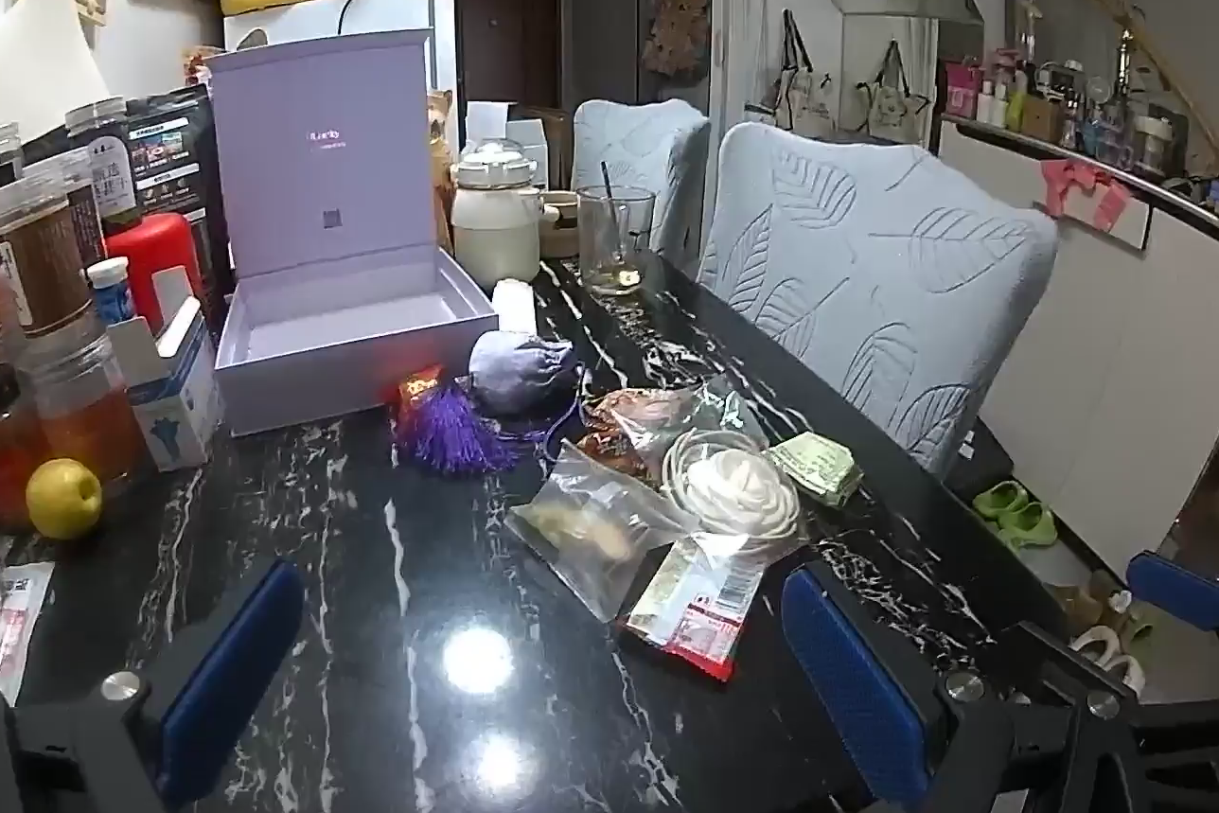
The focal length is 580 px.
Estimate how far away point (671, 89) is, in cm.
238.6
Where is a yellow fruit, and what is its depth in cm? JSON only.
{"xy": [63, 494], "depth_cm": 27.4}
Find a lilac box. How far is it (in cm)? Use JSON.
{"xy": [347, 302], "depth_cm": 60.4}
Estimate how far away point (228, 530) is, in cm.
31.6
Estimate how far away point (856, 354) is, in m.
0.494
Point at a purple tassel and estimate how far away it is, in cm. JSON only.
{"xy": [442, 430], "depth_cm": 37.5}
